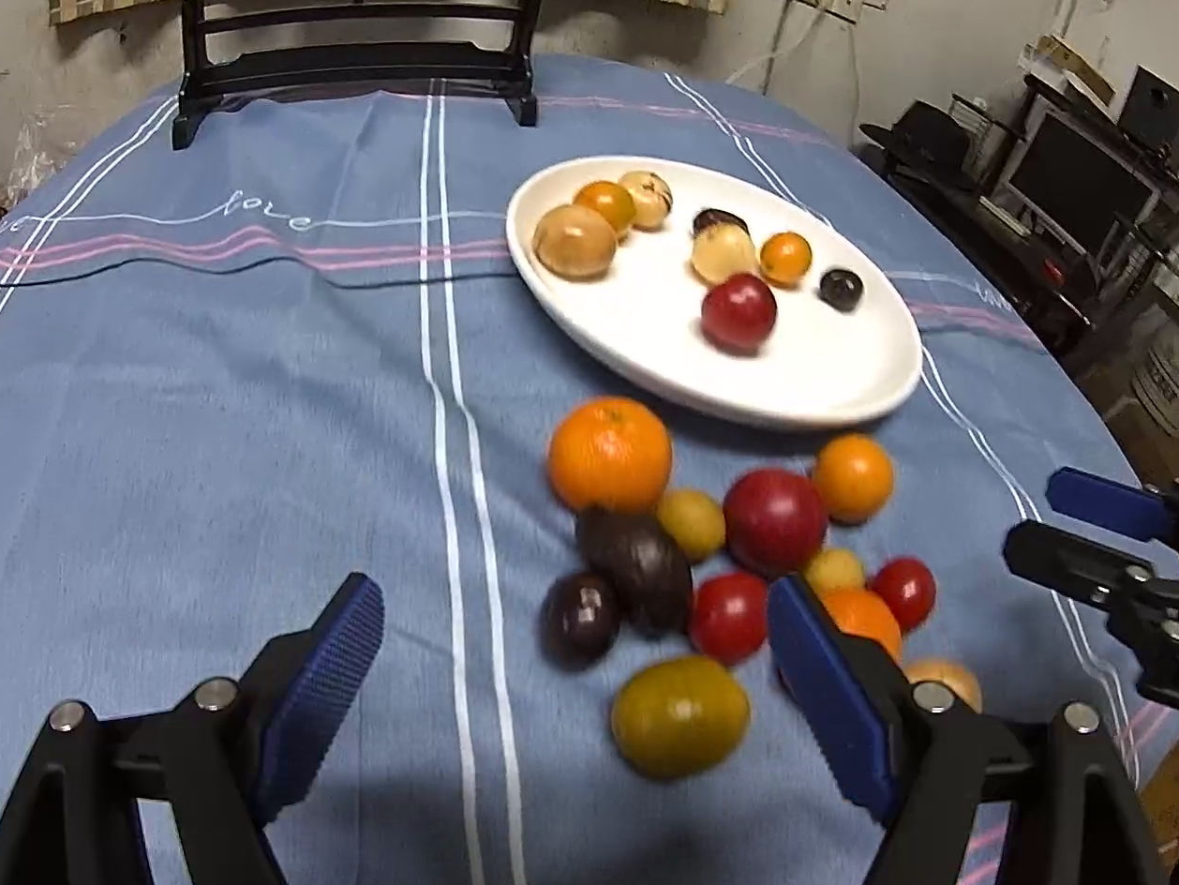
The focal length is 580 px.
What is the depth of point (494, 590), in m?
0.189
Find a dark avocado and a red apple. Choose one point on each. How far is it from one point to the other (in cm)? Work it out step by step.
Dark avocado: pixel (634, 565), depth ≈ 16.8 cm
Red apple: pixel (775, 521), depth ≈ 19.3 cm
Gap in the image plane ≈ 5.4 cm
Depth gap = 19.3 − 16.8 = 2.5 cm
Distance = √(gap in the image plane² + depth gap²) = √(5.4² + 2.5²) = 6.0 cm
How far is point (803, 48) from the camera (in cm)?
107.6
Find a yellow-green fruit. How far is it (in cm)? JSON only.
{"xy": [679, 715], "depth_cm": 14.2}
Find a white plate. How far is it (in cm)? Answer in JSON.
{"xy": [817, 382], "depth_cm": 29.3}
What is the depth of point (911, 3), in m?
0.973
